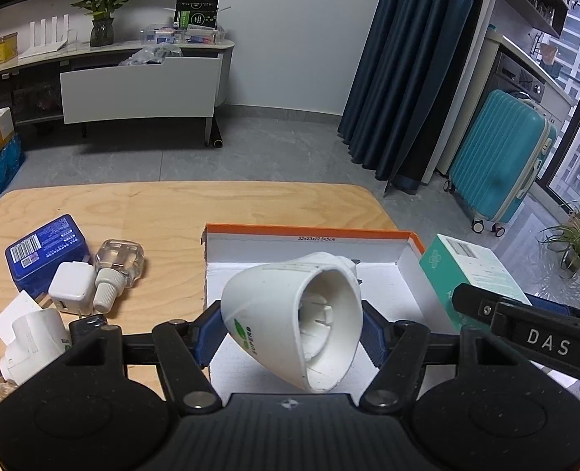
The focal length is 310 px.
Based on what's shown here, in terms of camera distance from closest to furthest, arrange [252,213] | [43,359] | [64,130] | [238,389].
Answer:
[43,359] → [238,389] → [252,213] → [64,130]

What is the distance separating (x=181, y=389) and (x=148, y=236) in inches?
11.40

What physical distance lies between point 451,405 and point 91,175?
124.9 centimetres

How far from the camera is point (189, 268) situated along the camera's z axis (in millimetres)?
297

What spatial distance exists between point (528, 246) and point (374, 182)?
94.2cm

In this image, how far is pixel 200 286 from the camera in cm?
28.4

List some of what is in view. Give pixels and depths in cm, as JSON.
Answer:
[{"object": "orange-rimmed box", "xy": [310, 239], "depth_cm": 30.8}]

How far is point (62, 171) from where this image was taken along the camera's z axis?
38.11 inches

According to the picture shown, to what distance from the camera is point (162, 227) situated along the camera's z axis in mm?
331

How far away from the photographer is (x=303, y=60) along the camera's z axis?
4.710 feet

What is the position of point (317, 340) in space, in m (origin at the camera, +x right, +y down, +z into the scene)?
(0.012, 0.045, 0.125)

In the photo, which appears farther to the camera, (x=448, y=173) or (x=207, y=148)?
(x=448, y=173)

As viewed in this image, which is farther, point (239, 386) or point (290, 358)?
point (239, 386)

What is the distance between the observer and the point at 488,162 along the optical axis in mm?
1135

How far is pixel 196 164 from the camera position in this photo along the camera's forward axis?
1.16 metres

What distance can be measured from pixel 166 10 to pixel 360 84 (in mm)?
1037

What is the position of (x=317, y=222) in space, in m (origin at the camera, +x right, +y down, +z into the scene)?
(0.036, -0.017, 0.393)

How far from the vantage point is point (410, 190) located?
1376 millimetres
